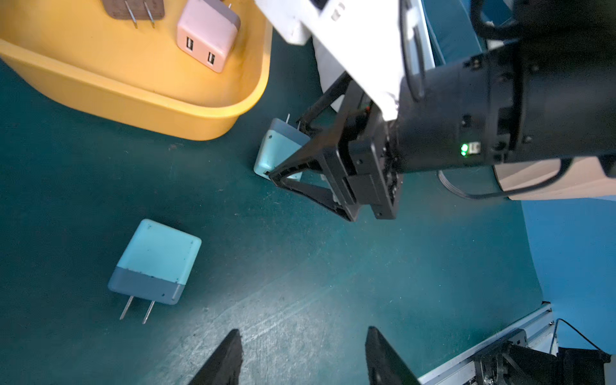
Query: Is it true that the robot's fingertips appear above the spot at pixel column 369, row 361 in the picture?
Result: yes
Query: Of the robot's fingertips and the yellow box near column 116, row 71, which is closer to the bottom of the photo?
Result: the robot's fingertips
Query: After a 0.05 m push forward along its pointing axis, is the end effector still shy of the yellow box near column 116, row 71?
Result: yes
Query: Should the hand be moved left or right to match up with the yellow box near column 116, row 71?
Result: left
